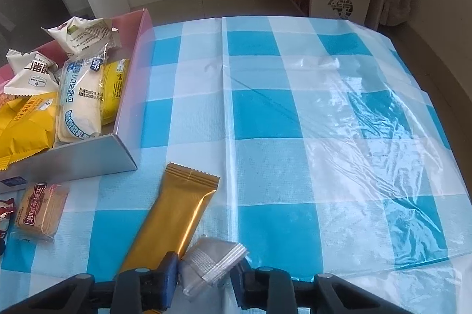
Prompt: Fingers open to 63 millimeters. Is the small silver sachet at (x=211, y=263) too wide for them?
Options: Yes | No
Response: No

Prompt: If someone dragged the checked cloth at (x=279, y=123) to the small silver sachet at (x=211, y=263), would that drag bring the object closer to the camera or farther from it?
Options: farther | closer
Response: closer

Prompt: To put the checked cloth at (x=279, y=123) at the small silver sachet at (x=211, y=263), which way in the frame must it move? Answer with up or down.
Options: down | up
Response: down

